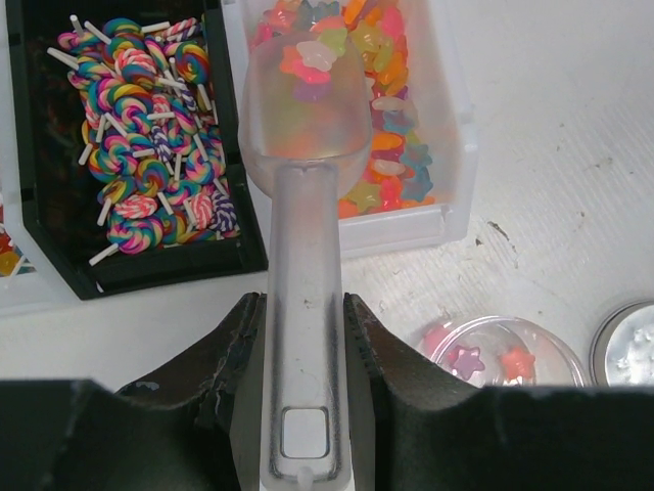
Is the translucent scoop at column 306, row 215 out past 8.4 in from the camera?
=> No.
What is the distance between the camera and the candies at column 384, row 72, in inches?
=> Approximately 11.4 in.
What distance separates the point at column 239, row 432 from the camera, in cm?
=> Approximately 8.7 cm.
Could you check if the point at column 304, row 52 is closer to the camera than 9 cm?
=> No.
